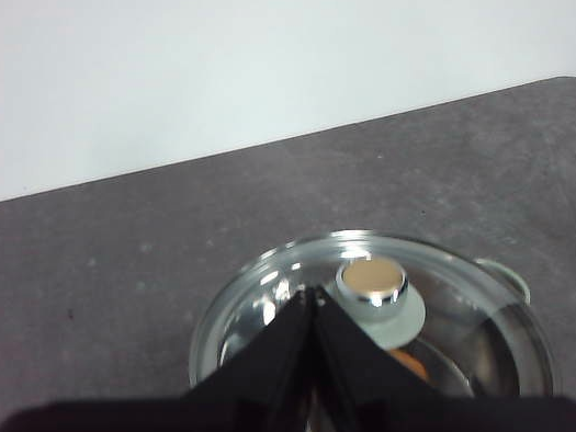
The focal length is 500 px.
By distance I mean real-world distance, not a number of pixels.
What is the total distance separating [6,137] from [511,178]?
734 millimetres

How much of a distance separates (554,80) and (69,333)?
1058 millimetres

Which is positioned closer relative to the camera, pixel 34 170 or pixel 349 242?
pixel 349 242

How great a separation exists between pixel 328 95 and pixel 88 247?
463 mm

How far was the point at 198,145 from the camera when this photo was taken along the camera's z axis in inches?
32.31

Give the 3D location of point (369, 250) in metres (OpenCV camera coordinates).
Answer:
(0.071, 0.030, 0.435)

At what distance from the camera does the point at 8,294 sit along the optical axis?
0.596 metres

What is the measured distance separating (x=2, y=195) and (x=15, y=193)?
17 mm

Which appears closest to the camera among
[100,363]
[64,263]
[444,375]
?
[444,375]

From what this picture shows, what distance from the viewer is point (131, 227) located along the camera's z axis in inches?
27.17

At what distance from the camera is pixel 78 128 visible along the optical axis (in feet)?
2.396

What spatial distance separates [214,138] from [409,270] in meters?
0.492

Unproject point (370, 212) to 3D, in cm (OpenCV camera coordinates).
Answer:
(11.6, -0.5, 69.8)

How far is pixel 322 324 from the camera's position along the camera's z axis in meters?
0.106

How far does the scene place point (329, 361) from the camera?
0.302 ft

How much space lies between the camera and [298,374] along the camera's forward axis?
10.0 centimetres

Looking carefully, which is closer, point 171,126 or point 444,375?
point 444,375

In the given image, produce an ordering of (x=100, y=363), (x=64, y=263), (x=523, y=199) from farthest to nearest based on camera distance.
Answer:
(x=523, y=199), (x=64, y=263), (x=100, y=363)

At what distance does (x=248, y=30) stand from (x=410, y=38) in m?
0.303

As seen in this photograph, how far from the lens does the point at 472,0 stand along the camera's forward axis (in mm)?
870

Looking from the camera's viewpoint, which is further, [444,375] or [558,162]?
[558,162]

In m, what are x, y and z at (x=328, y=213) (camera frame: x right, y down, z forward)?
(0.057, -0.004, 0.699)

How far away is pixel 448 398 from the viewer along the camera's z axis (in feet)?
0.197
